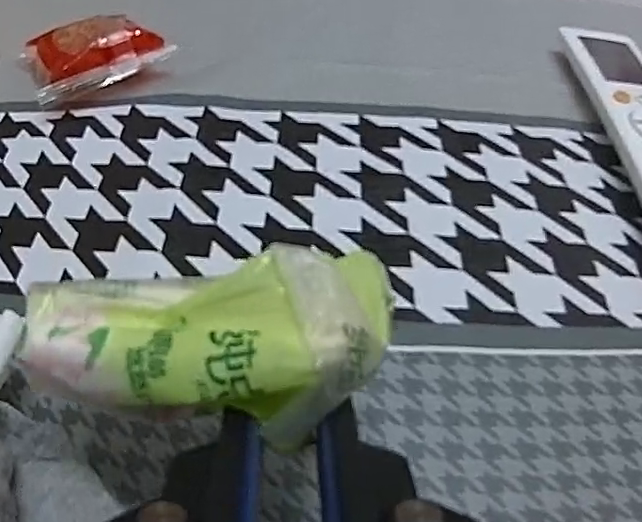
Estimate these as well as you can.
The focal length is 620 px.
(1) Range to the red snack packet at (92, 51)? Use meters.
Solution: About 0.27 meters.
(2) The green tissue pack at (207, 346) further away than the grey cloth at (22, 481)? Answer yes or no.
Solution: No
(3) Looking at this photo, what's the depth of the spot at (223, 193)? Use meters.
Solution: It's 0.24 meters away.
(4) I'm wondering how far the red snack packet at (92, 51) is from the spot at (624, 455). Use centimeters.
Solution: Roughly 28 centimeters.
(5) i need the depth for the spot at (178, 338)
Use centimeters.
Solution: 10 centimeters or so.
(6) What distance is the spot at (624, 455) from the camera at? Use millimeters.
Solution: Roughly 166 millimeters.
